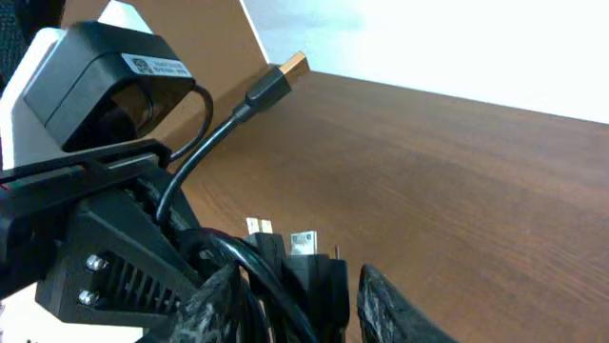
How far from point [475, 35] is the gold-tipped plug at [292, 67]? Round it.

~44 cm

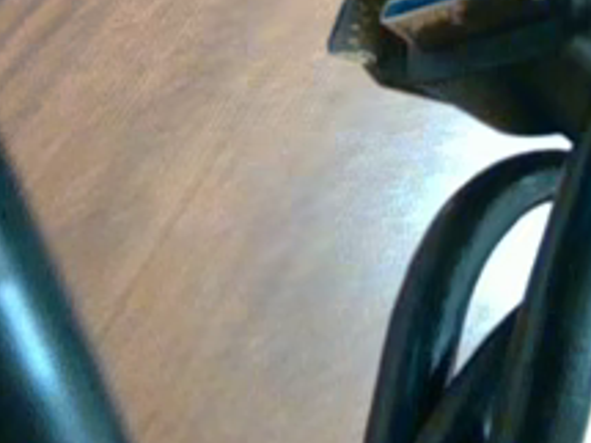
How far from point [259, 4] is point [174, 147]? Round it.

~7 cm

